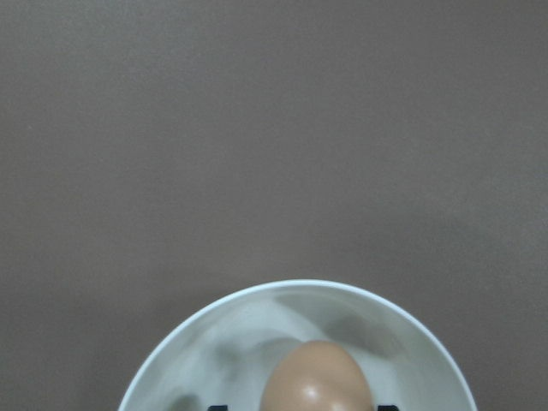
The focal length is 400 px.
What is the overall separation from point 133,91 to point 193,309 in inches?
3.86

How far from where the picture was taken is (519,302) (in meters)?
0.179

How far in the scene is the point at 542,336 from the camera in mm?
178

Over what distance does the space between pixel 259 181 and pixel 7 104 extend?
0.113 meters

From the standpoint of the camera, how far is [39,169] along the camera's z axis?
0.169 m

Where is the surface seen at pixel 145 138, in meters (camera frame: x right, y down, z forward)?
(-0.056, -0.030, 0.173)

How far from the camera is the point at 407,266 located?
0.176m

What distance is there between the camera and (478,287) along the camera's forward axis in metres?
0.178

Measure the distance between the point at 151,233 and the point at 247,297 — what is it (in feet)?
0.188

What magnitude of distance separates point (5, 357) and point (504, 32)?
26.3cm

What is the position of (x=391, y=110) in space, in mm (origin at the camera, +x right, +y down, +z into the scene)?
(53, -44, 180)

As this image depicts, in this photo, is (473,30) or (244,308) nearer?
(244,308)

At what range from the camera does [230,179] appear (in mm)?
174

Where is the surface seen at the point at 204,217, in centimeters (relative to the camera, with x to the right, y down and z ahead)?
(-3.0, 0.4, 17.2)

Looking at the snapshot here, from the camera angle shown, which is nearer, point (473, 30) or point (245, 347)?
point (245, 347)

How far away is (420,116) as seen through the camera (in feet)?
0.593

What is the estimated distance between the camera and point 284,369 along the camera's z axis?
0.456ft

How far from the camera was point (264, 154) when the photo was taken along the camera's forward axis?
17.5 cm

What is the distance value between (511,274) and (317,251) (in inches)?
3.51

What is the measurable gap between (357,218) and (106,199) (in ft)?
0.357
